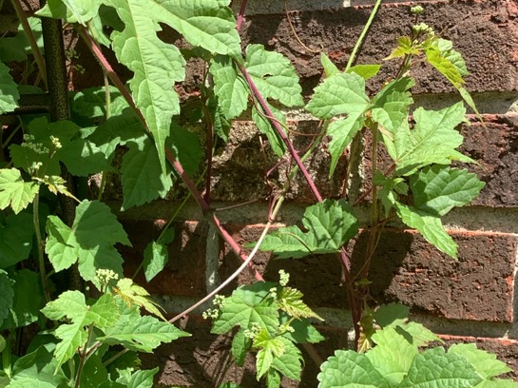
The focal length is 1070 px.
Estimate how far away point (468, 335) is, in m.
0.640
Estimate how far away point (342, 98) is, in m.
0.595
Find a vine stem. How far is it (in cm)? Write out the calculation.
Position in the image: (313, 190)
Edge pixels: (239, 63), (358, 337)
Apparent size = √((358 - 239)² + (337 - 63)²) = 299 px
Physical size ≈ 17.6 cm
Distance = focal length · physical size / apparent size = 1070 · 17.6 / 299 = 63.0 cm
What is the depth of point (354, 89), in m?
0.600
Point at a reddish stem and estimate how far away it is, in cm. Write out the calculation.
Position in the image: (167, 151)
Edge pixels: (80, 29), (259, 281)
Apparent size = √((259 - 80)² + (281 - 29)²) = 309 px
Physical size ≈ 18.6 cm
Distance = focal length · physical size / apparent size = 1070 · 18.6 / 309 = 64.4 cm
